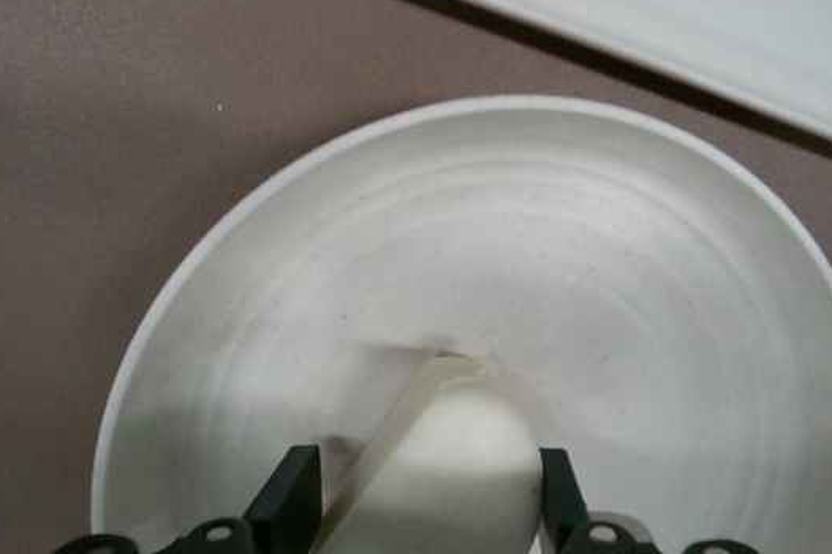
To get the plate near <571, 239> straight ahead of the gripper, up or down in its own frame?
up
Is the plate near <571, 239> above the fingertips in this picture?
yes
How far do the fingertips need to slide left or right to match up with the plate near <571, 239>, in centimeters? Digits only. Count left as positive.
-3.9
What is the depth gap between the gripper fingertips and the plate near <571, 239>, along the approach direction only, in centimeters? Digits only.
0.7
